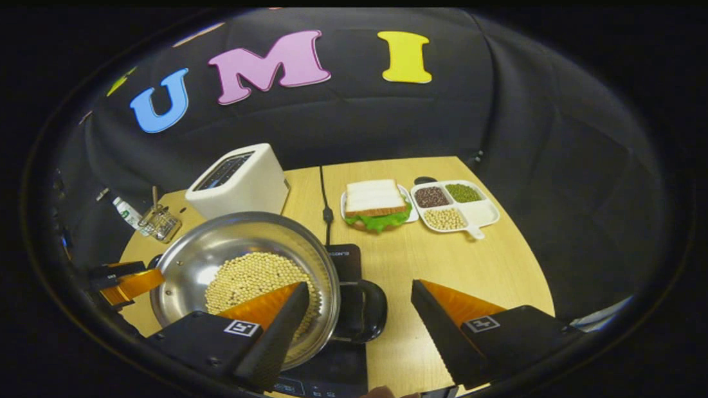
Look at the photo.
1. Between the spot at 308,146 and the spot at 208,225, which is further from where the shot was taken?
The spot at 308,146.
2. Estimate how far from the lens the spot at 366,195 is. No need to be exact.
329mm.
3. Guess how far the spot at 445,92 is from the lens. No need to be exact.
498mm.
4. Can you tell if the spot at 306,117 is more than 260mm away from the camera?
Yes.
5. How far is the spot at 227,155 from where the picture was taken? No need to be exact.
343mm.
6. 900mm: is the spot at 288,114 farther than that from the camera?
No.
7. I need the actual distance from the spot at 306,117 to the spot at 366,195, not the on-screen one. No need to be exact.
416mm.
